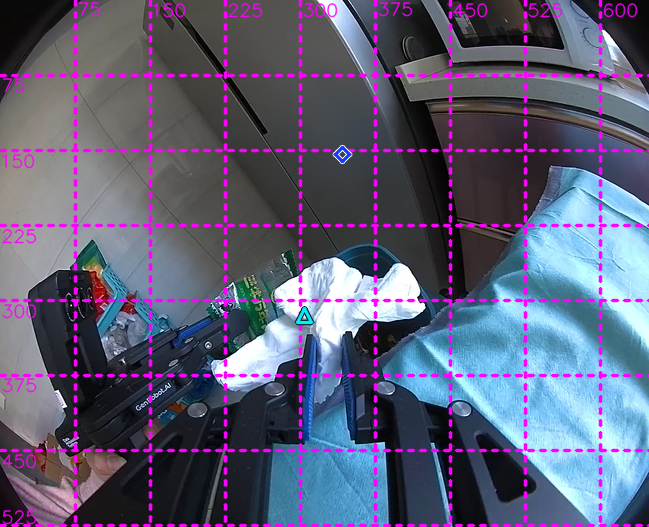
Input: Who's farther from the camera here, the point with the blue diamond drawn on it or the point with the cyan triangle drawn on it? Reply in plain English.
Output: It would be the point with the blue diamond drawn on it.
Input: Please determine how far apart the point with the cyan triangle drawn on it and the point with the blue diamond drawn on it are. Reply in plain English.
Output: Close to 55 cm.
